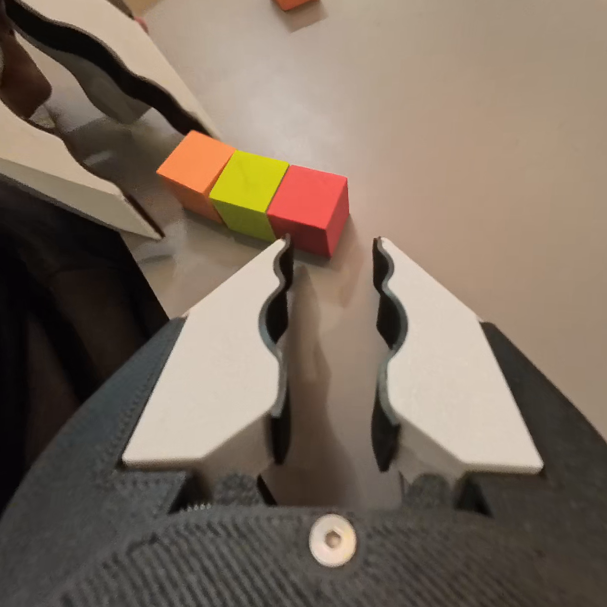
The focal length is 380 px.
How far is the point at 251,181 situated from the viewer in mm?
155

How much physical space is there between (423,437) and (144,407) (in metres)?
0.051

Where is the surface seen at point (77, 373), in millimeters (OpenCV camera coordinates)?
(-108, 32, 198)

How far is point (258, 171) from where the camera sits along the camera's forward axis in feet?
0.512

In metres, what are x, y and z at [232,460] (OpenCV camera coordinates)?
(-0.012, 0.026, 0.069)

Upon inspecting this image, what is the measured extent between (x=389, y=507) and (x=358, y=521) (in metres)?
0.090

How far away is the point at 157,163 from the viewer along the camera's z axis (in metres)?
0.201

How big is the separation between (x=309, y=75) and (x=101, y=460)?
8.29 inches

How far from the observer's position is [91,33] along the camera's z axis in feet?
0.503

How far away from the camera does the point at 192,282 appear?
173 millimetres

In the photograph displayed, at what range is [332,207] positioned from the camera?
14.5 centimetres

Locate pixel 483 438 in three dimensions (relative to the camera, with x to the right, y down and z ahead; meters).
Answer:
(0.031, 0.023, 0.066)

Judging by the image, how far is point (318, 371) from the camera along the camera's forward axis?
15.2 cm

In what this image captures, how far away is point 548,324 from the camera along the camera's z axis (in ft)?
0.467

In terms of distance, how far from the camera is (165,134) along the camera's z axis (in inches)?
8.16
